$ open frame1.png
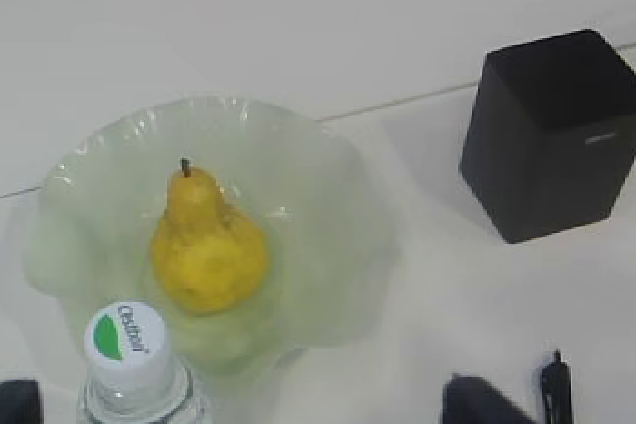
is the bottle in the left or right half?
left
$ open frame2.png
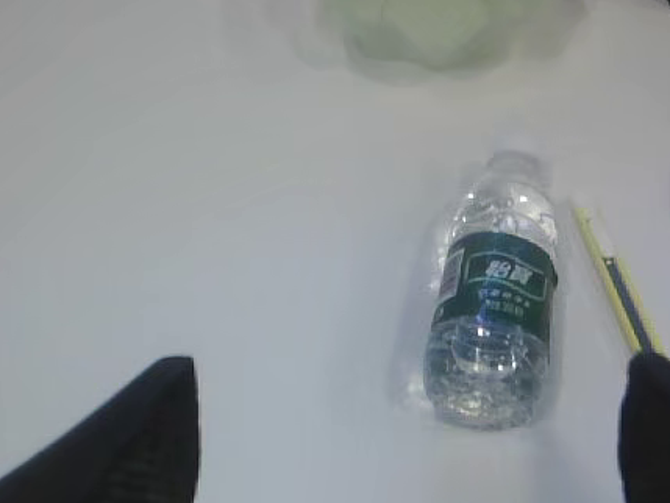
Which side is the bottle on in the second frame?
right
